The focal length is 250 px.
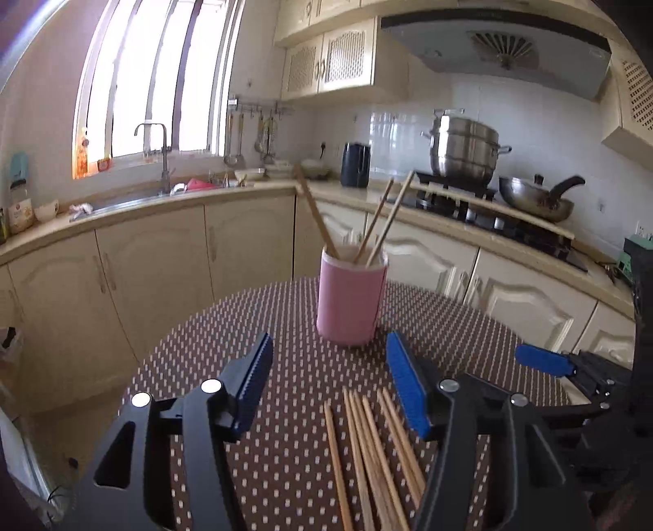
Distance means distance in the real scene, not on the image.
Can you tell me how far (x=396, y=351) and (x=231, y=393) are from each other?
0.234ft

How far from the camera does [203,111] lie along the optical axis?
117.1cm

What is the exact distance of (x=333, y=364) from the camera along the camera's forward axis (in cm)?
28.7

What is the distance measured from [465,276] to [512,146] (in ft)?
2.57

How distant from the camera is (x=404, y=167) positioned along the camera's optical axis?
131.8cm

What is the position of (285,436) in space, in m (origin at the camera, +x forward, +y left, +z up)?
(0.193, 0.040, -0.151)

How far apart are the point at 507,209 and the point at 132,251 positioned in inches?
49.51

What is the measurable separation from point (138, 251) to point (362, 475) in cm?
91.2

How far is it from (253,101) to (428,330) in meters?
1.63

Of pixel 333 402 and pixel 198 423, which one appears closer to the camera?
pixel 198 423

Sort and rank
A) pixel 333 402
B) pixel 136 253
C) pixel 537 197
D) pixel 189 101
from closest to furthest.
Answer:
pixel 333 402
pixel 537 197
pixel 136 253
pixel 189 101

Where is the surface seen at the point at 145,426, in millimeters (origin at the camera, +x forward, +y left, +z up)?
(49, 55, -46)

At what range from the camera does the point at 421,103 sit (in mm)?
1091

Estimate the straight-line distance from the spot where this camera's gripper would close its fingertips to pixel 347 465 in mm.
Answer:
139

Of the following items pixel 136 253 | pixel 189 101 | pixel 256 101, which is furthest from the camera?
pixel 256 101

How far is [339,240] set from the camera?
1010 millimetres

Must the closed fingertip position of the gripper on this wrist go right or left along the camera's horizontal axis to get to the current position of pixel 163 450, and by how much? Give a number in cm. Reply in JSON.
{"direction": "left", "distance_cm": 5.3}

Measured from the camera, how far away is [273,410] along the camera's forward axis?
0.719ft

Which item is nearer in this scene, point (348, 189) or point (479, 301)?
point (479, 301)

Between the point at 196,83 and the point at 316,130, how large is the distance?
3.115 feet

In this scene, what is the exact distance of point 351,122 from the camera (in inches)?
57.23

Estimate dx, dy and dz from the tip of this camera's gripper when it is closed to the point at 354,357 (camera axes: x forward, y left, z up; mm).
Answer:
(169, -31, -70)

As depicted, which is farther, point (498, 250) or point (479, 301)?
point (479, 301)

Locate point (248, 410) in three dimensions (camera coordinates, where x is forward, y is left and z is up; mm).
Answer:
(77, 29, -49)

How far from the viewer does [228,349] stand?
0.952 feet

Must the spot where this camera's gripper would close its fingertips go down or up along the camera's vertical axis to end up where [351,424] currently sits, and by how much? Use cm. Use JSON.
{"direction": "down", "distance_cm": 10.9}

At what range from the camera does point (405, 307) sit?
16.25 inches
